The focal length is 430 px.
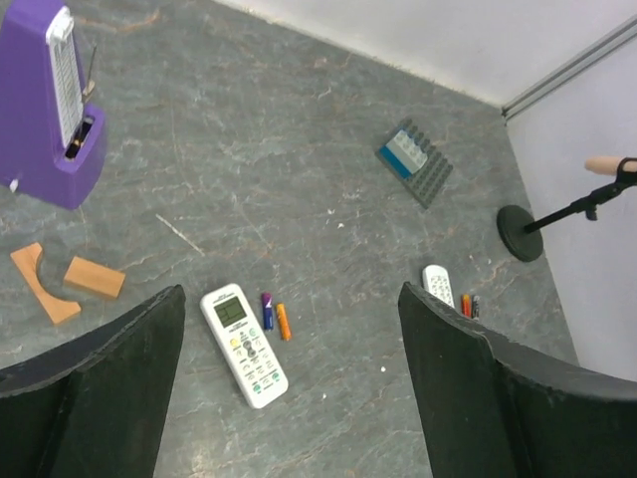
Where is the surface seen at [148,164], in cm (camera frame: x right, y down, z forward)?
(-20.0, -8.7, 49.3)

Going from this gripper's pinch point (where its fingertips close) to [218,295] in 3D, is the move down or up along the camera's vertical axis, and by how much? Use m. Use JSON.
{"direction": "down", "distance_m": 0.041}

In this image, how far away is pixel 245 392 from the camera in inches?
17.40

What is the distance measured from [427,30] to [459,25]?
0.06 meters

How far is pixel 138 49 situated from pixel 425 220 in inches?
19.55

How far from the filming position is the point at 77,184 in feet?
1.31

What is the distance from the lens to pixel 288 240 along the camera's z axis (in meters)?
0.56

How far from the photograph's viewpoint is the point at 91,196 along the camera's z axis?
0.45 m

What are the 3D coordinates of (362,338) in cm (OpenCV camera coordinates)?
(5.7, 13.0, 56.7)

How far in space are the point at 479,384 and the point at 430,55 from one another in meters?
0.89

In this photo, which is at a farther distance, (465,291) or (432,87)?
(432,87)

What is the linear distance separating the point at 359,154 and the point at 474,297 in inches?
11.73

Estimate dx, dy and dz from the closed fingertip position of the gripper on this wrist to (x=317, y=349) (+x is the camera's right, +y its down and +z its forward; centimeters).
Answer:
(0.7, 11.5, 37.7)

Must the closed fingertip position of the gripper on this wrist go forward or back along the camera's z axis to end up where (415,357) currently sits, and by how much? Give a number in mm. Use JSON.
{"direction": "back", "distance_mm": 19}

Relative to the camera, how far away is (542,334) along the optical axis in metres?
0.78

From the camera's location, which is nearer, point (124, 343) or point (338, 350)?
point (124, 343)

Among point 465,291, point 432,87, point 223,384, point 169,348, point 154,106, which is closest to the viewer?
point 169,348

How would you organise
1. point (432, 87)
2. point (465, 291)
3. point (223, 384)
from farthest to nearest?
point (432, 87), point (465, 291), point (223, 384)

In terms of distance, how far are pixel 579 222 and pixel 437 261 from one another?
39.9 cm

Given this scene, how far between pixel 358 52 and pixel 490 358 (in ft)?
2.65

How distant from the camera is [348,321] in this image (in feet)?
1.85

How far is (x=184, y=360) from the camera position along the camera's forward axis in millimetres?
438

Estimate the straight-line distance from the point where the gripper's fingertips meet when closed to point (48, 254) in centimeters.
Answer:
36.1

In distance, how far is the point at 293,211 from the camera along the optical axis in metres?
0.58

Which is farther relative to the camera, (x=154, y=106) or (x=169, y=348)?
(x=154, y=106)

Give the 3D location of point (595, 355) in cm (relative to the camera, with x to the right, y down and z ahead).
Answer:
(52.0, 21.8, 82.4)

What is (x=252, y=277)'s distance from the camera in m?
0.51
